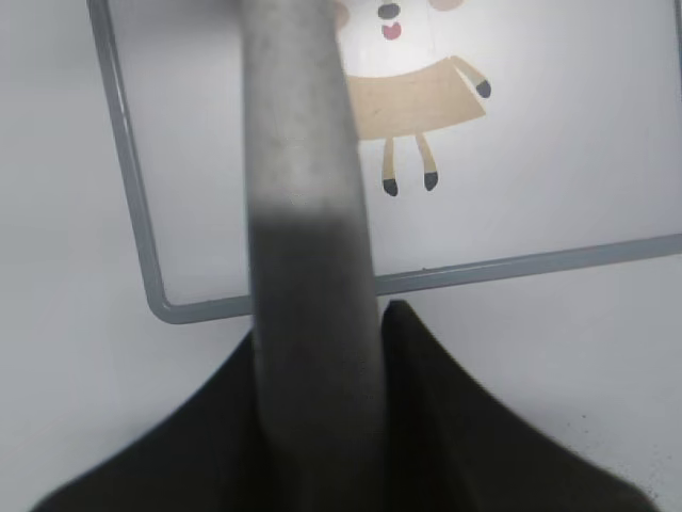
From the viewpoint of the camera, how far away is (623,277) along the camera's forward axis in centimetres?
21.1

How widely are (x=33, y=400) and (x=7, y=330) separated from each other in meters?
0.034

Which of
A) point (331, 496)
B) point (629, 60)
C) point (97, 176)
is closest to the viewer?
point (331, 496)

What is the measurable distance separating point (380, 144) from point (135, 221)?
107 millimetres

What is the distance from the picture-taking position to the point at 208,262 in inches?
8.58

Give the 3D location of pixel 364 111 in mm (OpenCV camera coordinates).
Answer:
(9, -49, 204)

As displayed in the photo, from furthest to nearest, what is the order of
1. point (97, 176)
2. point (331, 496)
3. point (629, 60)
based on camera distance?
point (97, 176) > point (629, 60) > point (331, 496)

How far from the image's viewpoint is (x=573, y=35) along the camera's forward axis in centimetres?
19.5

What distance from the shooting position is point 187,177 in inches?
8.43

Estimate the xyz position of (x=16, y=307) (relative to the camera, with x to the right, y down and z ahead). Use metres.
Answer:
(-0.143, 0.031, 0.231)

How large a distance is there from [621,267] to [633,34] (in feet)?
0.289

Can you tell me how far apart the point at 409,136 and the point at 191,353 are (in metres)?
0.131

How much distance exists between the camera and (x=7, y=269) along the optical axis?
0.752 feet

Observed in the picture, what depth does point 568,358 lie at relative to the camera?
0.711ft

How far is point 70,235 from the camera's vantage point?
0.739ft

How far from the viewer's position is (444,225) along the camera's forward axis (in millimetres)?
208

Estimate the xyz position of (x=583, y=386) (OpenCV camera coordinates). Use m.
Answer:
(0.099, 0.062, 0.218)

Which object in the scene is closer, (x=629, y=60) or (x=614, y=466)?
(x=629, y=60)

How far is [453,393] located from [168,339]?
0.175 m

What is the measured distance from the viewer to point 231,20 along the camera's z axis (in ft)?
0.670

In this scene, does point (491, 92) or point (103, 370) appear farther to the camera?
point (103, 370)

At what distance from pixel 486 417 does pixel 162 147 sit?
0.586 feet

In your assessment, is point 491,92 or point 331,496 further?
point 491,92
